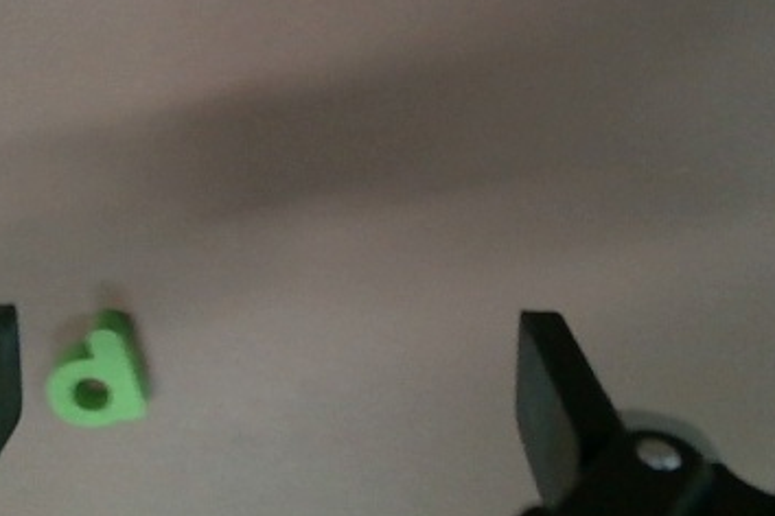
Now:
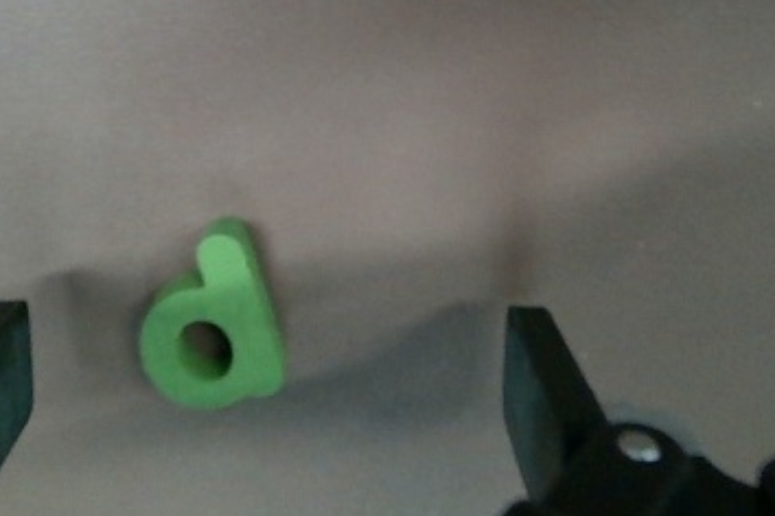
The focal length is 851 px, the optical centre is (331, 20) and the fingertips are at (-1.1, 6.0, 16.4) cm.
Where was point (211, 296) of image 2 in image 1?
[96, 363]
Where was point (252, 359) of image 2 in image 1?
[124, 398]
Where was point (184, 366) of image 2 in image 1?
[77, 403]
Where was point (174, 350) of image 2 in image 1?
[70, 394]
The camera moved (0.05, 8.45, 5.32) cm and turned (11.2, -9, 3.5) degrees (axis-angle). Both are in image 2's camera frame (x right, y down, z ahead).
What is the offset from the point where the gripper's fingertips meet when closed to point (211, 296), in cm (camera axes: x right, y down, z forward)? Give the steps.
Match in image 1: (96, 363)
Lens distortion: small
Without the rotation = (96, 363) rotated by (-11.2, 9, -3.5) degrees = (246, 573)
Disparity in y = 573 - 296 = 277 px
Pixels from centre = 573 - 20 = 553 px
Depth = (focal length * move down - pixels from centre * move ahead) / disparity = (851 * 8.45 - 553 * 5.32) / 277 = (7190.95 - 2941.96) / 277 = 4248.99 / 277 = 15.3 cm
Right of the camera = (x - centre x) * depth / focal length = (211 - 331) * 15.3 / 851 = -2.2 cm
Down from the camera = (y - centre y) * depth / focal length = (296 - 20) * 15.3 / 851 = 5.0 cm
Offset = (right, down, depth) - fingertips = (-2.2, 5.0, 15.3) - (-1.1, 6.0, 16.4) = (-1.1, -1.0, -1.1) cm
Between the fingers? maybe
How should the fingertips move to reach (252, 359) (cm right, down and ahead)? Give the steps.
Match in image 1: (124, 398)
Lens distortion: small
Without the rotation = (124, 398) rotated by (-11.2, 9, -3.5) degrees = (277, 616)
Disparity in y = 616 - 359 = 257 px
Pixels from centre = 616 - 20 = 596 px
Depth = (focal length * move down - pixels from centre * move ahead) / disparity = (851 * 8.45 - 596 * 5.32) / 257 = (7190.95 - 3170.72) / 257 = 4020.23 / 257 = 15.6 cm
Right of the camera = (x - centre x) * depth / focal length = (252 - 331) * 15.6 / 851 = -1.4 cm
Down from the camera = (y - centre y) * depth / focal length = (359 - 20) * 15.6 / 851 = 6.2 cm
Offset = (right, down, depth) - fingertips = (-1.4, 6.2, 15.6) - (-1.1, 6.0, 16.4) = (-0.3, 0.2, -0.8) cm
Between the fingers? yes
